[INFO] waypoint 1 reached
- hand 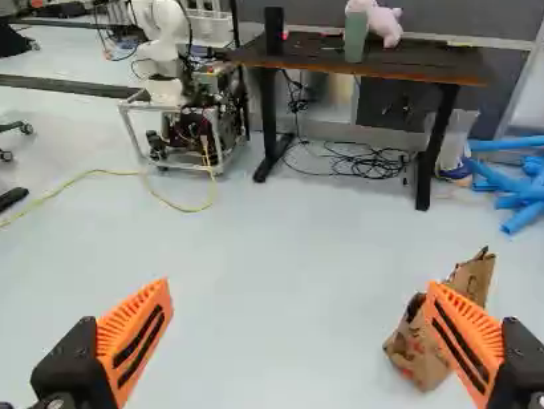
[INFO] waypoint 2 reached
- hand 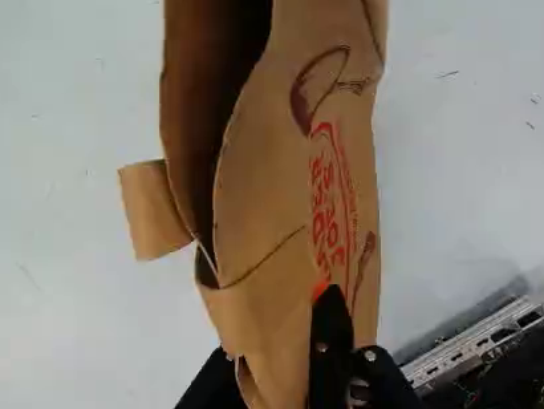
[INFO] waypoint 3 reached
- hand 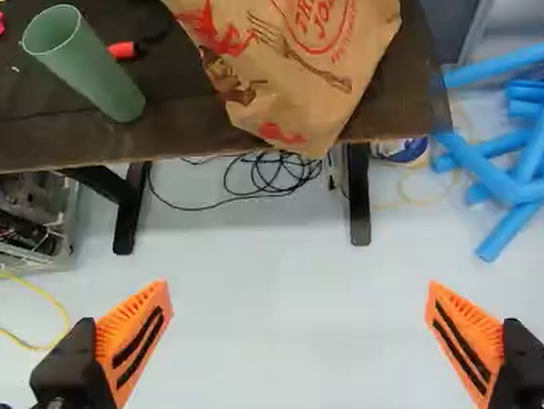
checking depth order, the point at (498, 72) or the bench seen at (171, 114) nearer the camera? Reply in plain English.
The nearer to the camera, of the point at (498, 72) and the bench seen at (171, 114), is the bench seen at (171, 114).
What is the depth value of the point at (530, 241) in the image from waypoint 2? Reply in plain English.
Looking through the camera, the point at (530, 241) in the image from waypoint 2 is about 0.52 m away.
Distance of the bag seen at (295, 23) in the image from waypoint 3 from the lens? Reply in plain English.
Judging by eye, the bag seen at (295, 23) in the image from waypoint 3 is 0.38 m from the camera.
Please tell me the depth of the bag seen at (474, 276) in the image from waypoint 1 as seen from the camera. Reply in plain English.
The bag seen at (474, 276) in the image from waypoint 1 has a depth from the camera of 0.85 m.
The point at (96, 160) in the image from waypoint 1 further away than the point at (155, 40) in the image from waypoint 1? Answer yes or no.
yes
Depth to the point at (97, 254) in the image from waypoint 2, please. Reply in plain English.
In camera coordinates, the point at (97, 254) in the image from waypoint 2 has a depth of 0.61 m.
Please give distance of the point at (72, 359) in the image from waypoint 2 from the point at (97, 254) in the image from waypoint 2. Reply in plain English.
From the point at (72, 359) in the image from waypoint 2 to the point at (97, 254) in the image from waypoint 2 it is 0.28 m.
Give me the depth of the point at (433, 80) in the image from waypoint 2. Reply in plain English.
Measured from the camera, the point at (433, 80) in the image from waypoint 2 is 0.47 m away.
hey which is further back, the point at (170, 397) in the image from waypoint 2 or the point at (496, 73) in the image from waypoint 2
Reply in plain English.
Of the point at (170, 397) in the image from waypoint 2 and the point at (496, 73) in the image from waypoint 2, the more remote from the camera is the point at (170, 397) in the image from waypoint 2.
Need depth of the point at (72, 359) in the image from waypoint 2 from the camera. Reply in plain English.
In camera coordinates, the point at (72, 359) in the image from waypoint 2 has a depth of 0.70 m.
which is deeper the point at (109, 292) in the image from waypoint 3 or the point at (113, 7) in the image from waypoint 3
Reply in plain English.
Comparing the point at (113, 7) in the image from waypoint 3 and the point at (109, 292) in the image from waypoint 3, the more distant object is the point at (109, 292) in the image from waypoint 3.
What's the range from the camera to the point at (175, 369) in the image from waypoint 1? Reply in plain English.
The camera sees the point at (175, 369) in the image from waypoint 1 at a depth of 1.00 m.
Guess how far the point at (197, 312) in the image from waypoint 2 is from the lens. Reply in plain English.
The z-distance from the camera to the point at (197, 312) in the image from waypoint 2 is 0.63 m.
